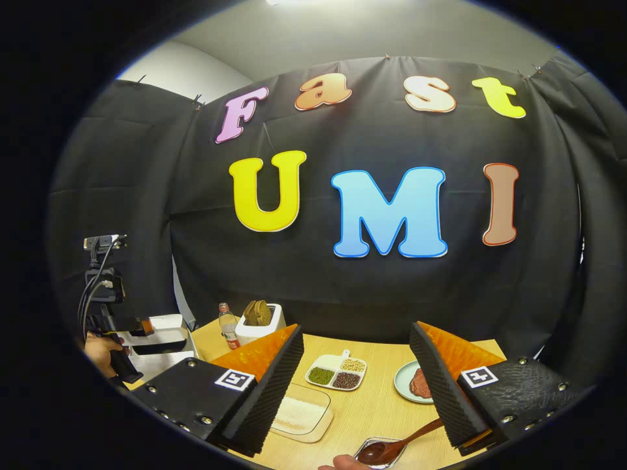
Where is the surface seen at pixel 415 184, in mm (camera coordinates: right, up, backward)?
(293, 172, -543)

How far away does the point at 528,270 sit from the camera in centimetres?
40.4

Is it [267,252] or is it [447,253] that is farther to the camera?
[267,252]

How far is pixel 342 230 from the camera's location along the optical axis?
63.4cm

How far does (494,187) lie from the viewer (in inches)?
17.47

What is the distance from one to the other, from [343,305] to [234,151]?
79.9 centimetres

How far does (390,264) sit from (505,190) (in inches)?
18.40

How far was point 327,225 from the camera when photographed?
0.653 meters

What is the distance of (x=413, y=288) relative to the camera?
56.4cm

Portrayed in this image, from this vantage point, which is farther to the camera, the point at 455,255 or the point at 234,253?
the point at 234,253

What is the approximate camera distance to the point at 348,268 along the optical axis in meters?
0.635

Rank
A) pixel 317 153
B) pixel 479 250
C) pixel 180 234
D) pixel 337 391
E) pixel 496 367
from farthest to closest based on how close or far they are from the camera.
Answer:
pixel 180 234
pixel 317 153
pixel 479 250
pixel 337 391
pixel 496 367

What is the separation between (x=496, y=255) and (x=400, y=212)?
1.167ft

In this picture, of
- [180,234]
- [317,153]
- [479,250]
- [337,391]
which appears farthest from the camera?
[180,234]

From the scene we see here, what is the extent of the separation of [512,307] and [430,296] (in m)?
0.345

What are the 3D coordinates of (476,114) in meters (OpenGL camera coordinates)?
(0.521, 0.487, -0.433)

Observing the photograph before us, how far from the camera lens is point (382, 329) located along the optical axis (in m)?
0.604

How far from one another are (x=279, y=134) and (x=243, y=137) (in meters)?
0.184

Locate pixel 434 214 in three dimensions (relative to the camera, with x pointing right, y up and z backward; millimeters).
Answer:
(346, 70, -528)

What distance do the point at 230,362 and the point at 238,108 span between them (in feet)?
3.469

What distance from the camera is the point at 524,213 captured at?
15.92 inches

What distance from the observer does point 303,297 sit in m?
0.699

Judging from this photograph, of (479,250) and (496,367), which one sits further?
(479,250)
